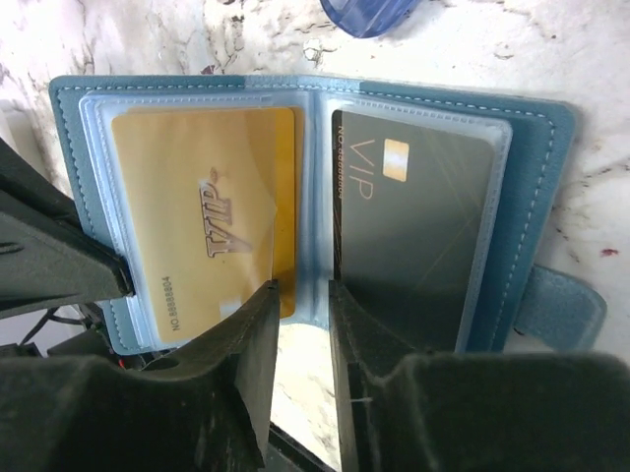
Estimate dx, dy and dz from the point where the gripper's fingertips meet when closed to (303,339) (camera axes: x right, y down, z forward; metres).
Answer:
(-0.001, 0.030, 0.041)

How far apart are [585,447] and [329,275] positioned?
0.120 metres

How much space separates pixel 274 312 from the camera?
0.440ft

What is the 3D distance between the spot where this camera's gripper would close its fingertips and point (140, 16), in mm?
154

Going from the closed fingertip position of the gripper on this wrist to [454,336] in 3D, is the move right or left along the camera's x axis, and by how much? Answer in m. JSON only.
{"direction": "right", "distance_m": 0.046}

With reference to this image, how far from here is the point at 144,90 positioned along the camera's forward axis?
11.5 centimetres

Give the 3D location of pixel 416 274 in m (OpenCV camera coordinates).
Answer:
(0.030, 0.011, 0.116)

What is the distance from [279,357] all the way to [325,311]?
0.232ft

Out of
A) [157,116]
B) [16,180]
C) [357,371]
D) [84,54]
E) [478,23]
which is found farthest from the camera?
[84,54]

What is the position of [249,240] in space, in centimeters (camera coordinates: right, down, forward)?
(-2.4, 0.1, 13.4)

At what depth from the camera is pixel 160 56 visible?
0.603 ft

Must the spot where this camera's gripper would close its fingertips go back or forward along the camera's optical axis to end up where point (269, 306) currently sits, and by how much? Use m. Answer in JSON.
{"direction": "back", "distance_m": 0.025}

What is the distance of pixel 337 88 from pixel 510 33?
0.050 meters

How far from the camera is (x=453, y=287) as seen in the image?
109 millimetres

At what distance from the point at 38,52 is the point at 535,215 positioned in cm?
35.9

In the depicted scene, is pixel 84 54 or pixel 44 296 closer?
pixel 44 296

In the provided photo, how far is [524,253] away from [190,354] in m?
0.084

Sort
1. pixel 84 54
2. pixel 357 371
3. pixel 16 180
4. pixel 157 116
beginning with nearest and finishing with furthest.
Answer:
pixel 357 371, pixel 157 116, pixel 16 180, pixel 84 54

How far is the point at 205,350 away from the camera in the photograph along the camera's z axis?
8.2 centimetres

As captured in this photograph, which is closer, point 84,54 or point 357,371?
point 357,371

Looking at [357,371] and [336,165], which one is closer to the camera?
[357,371]

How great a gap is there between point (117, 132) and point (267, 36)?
0.203ft

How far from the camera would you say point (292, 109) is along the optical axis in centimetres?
12.2

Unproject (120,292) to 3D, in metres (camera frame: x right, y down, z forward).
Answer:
(-0.068, 0.019, 0.132)

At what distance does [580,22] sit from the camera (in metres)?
0.078

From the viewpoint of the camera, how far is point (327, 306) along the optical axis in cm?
15.6

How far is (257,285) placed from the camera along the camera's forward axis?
0.143 metres
